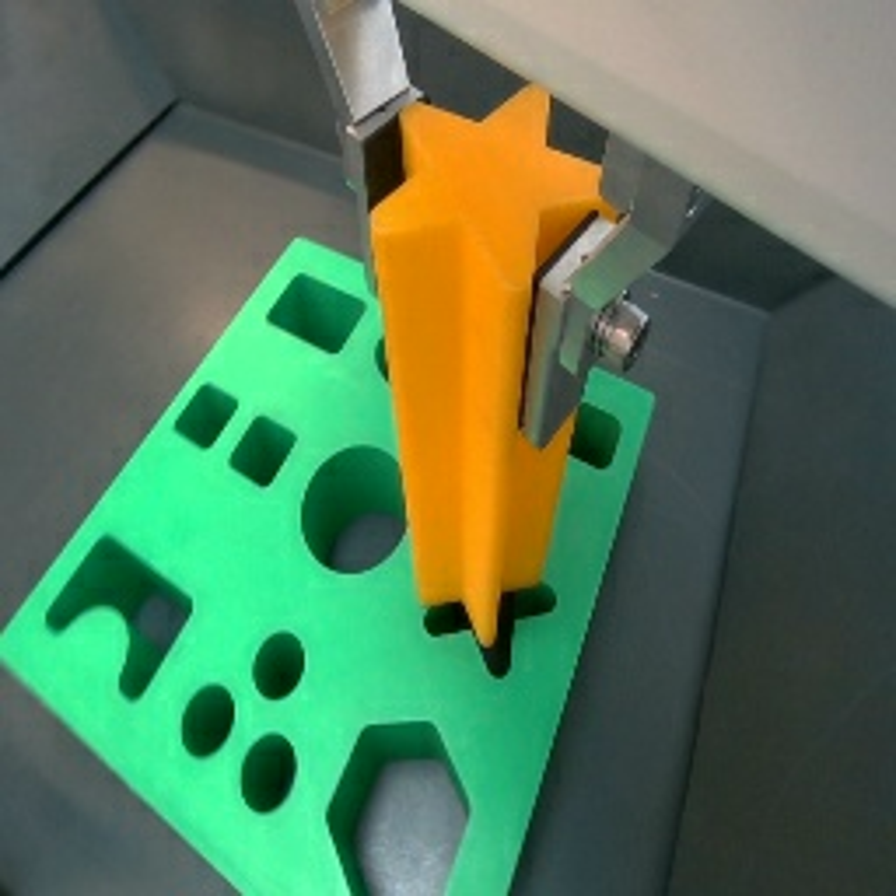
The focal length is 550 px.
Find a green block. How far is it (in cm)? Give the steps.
Pixel: (201, 631)
Endpoints: (111, 492), (564, 695)
Apparent span = √((564 − 111)² + (695 − 492)²) = 496 px
Actual span ≈ 23.0 cm
Depth = focal length × actual span / apparent span = 550 × 23.0 / 496 = 25.5 cm
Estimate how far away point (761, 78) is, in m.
0.061
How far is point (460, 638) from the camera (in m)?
0.230
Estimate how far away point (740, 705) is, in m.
0.241
